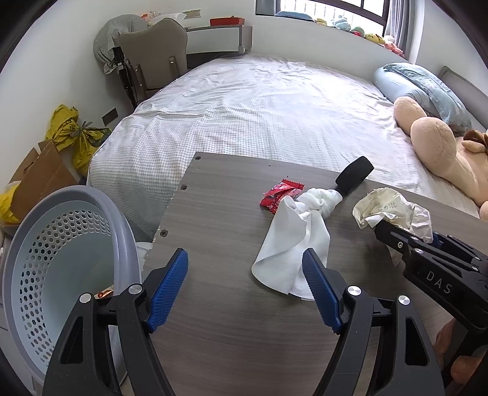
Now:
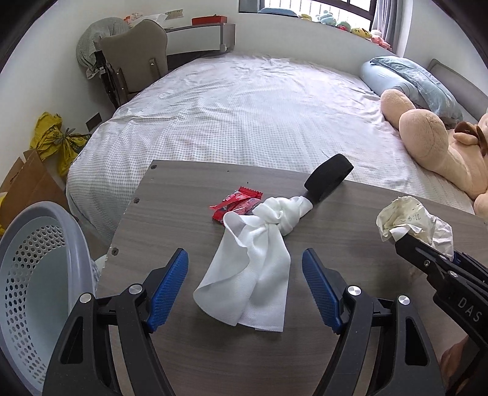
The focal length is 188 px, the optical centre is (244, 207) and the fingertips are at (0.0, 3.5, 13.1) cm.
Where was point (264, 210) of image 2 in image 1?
[308, 198]
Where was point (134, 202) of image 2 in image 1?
[181, 189]
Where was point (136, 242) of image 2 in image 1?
[187, 224]
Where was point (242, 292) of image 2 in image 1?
[293, 265]
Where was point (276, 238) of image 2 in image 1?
[317, 221]
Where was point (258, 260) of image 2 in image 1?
[305, 238]
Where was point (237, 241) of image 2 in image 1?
[289, 221]
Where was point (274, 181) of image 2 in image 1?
[309, 176]
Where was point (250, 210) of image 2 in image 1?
[295, 198]
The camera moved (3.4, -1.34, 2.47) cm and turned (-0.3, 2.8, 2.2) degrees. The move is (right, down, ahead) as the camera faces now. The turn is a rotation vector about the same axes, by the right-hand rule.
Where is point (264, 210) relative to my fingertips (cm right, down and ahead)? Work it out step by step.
Match in image 1: (308, 198)
Lens distortion: too large to triangulate
Depth ≈ 13.8 cm
Right of the camera = (x − centre x) × depth / focal length = (264 − 244) × 13.8 / 188 = 1.5 cm
Down from the camera = (y − centre y) × depth / focal length = (210 − 207) × 13.8 / 188 = 0.2 cm
From the fingertips = (right, down, depth) − fingertips = (1.5, 0.2, 13.8) − (0.0, 3.5, 13.1) = (1.5, -3.3, 0.7) cm
Between the fingers? no
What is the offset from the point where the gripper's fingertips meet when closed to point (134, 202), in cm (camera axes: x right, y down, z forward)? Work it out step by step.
Match in image 1: (181, 189)
Lens distortion: too large to triangulate
Depth ≈ 17.0 cm
Right of the camera ≈ -11.4 cm
Down from the camera ≈ -0.5 cm
From the fingertips = (right, down, depth) − fingertips = (-11.4, -0.5, 17.0) − (0.0, 3.5, 13.1) = (-11.4, -4.0, 3.9) cm
Between the fingers? no
